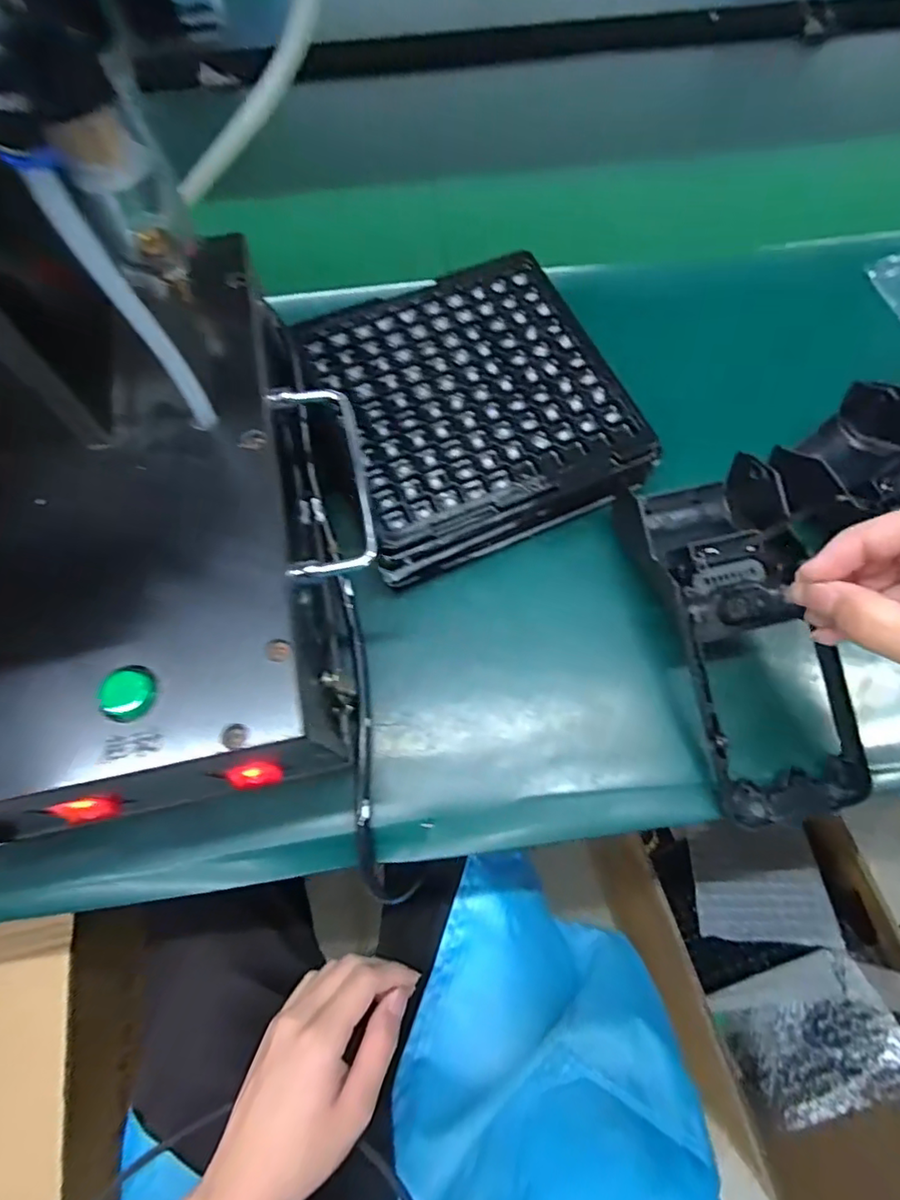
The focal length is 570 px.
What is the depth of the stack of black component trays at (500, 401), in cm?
33.5
